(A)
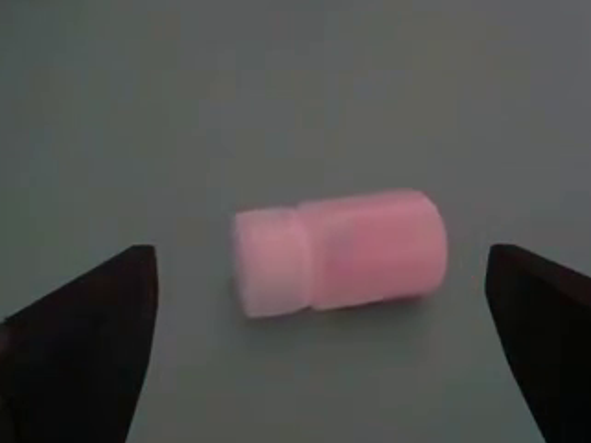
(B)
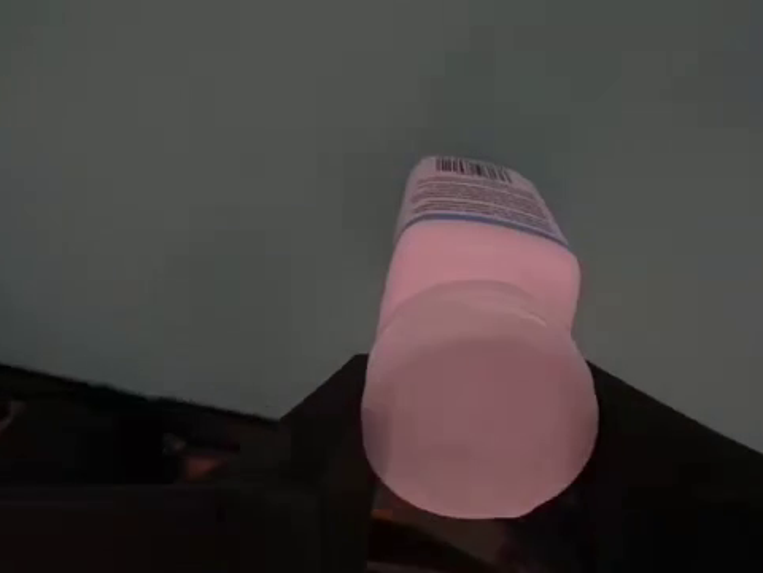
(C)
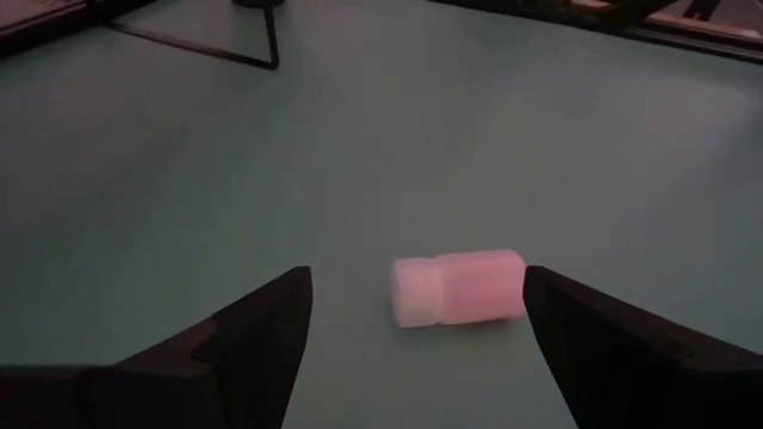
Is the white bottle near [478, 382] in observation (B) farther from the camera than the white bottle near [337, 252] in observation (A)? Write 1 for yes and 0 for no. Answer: 0
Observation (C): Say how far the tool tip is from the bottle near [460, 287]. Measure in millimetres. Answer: 71
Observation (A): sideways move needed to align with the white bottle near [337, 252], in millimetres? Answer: right by 10
